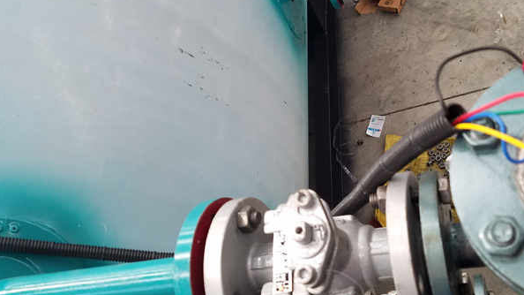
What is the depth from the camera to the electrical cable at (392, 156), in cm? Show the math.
Edges: (332, 213), (462, 107)
Real size across the view: about 10.7 cm
Apparent size = sqrt((462 - 332)^2 + (213 - 107)^2) = 168 px
Focal length: about 530 px
Depth = focal length * real size / apparent size = 530 * 10.7 / 168 = 33.8 cm
